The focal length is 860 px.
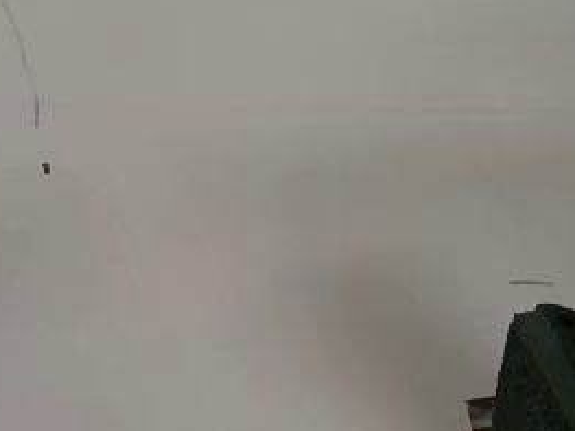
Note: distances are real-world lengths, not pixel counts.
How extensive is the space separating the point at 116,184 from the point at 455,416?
20.4 cm

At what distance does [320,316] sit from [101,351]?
10.7 cm

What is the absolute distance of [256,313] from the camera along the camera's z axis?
0.417m

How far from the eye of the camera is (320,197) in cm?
45.0

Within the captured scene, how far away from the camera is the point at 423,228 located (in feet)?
1.480

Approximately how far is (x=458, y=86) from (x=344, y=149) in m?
0.082

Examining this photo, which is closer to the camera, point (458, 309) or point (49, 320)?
point (49, 320)

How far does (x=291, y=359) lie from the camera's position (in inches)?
16.11

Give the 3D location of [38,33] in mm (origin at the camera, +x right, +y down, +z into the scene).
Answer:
(-138, -100, 470)

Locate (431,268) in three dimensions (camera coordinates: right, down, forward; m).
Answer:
(0.074, 0.027, 0.442)

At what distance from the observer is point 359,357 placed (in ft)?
1.360

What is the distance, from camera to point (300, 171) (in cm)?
45.6

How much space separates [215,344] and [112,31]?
0.623 ft

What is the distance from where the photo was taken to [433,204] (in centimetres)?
45.9

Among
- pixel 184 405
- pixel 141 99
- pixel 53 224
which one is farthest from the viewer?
pixel 141 99

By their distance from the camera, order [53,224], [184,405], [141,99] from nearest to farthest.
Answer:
[184,405]
[53,224]
[141,99]

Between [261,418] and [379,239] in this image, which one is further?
[379,239]

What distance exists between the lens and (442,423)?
406mm

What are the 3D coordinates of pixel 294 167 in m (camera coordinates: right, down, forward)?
(0.003, -0.025, 0.456)

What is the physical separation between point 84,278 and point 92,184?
0.052m

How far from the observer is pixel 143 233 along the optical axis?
0.427 meters

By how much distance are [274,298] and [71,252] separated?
10.3cm

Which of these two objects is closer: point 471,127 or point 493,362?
point 493,362
